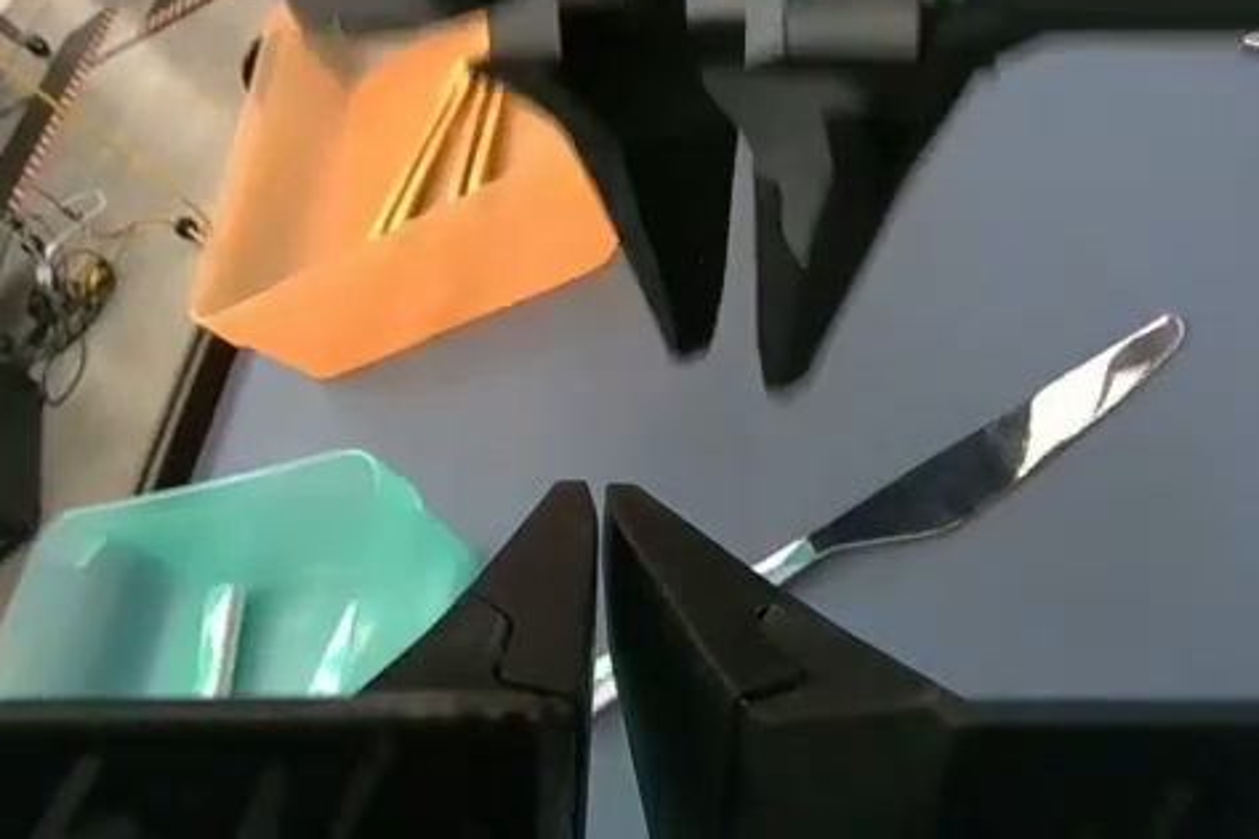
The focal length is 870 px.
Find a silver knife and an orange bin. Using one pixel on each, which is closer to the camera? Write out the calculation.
Silver knife: at (946, 491), depth ≈ 22.9 cm
Orange bin: at (326, 296), depth ≈ 34.9 cm
Depths: 22.9 < 34.9
Closer: silver knife
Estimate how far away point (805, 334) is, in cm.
16.6
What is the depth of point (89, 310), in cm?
268.0
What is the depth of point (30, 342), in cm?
272.4
